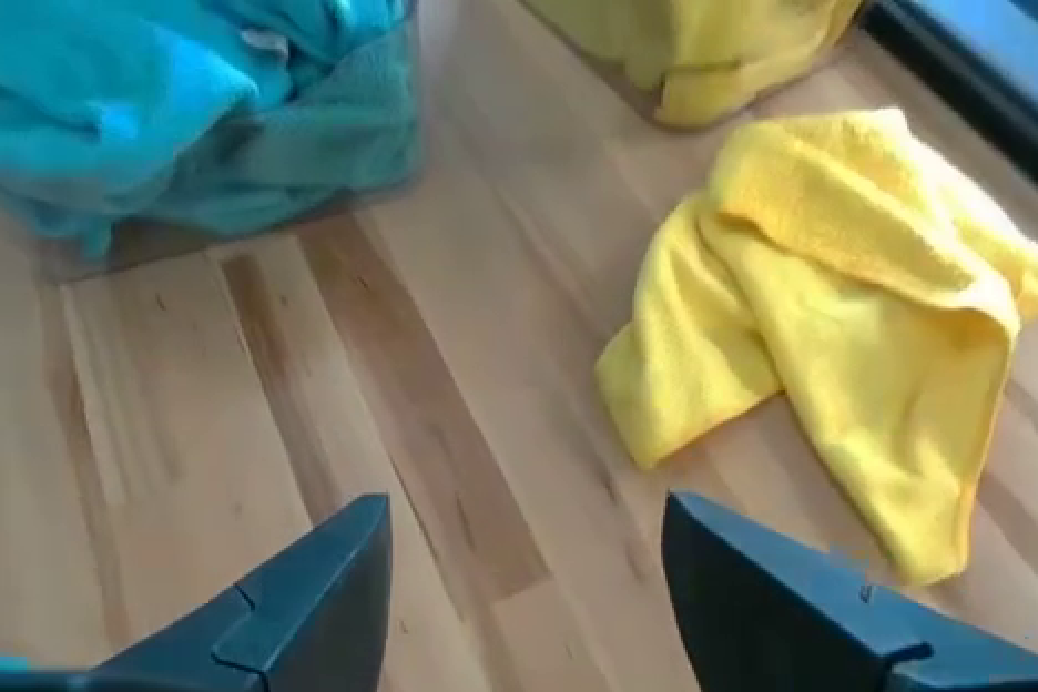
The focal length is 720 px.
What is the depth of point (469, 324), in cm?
36.5
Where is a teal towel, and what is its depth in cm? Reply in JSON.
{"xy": [163, 109], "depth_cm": 30.3}
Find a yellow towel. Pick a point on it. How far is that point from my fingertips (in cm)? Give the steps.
Where the fingertips would meet: pixel (542, 523), depth ≈ 10.9 cm
Yellow towel: pixel (843, 278), depth ≈ 33.6 cm
Forward = object depth - fingertip depth = 33.6 - 10.9 = 22.7 cm
Right of the fingertips ≈ 16.4 cm
Down from the fingertips ≈ -7.6 cm
Total distance = √(forward² + right² + down²) = √(22.7² + 16.4² + (-7.6)²) = 29.0 cm
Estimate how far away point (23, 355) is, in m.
0.380
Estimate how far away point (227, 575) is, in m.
0.319
